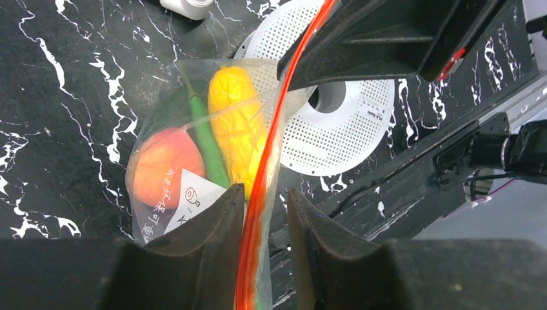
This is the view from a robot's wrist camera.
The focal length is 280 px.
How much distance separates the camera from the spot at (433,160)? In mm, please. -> 482 millimetres.
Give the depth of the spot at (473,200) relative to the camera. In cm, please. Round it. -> 53 centimetres.
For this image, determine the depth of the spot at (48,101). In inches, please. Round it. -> 11 inches.
